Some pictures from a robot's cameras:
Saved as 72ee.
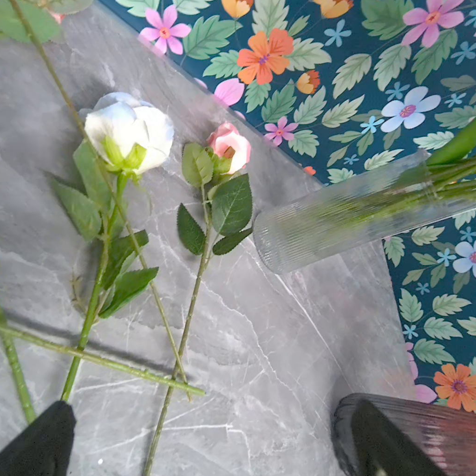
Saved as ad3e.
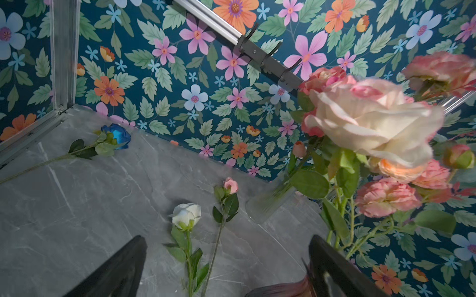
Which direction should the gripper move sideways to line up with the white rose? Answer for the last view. right
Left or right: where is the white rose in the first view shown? left
